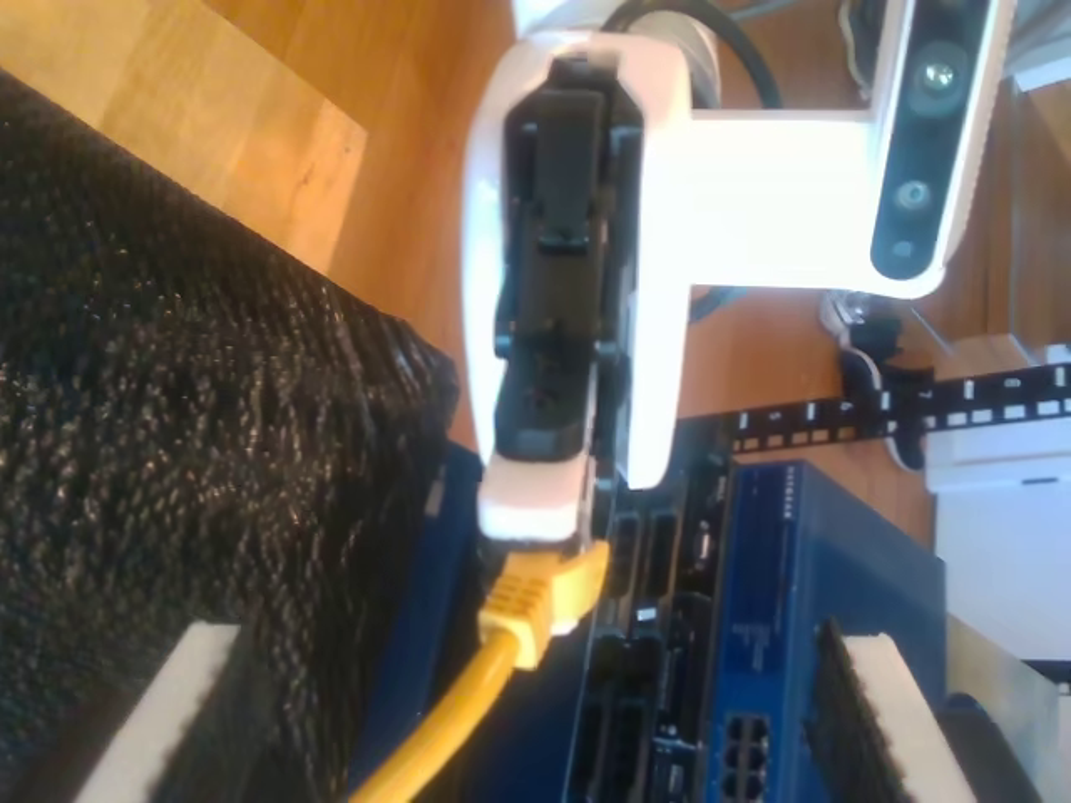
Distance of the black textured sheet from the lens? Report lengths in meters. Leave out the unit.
0.531
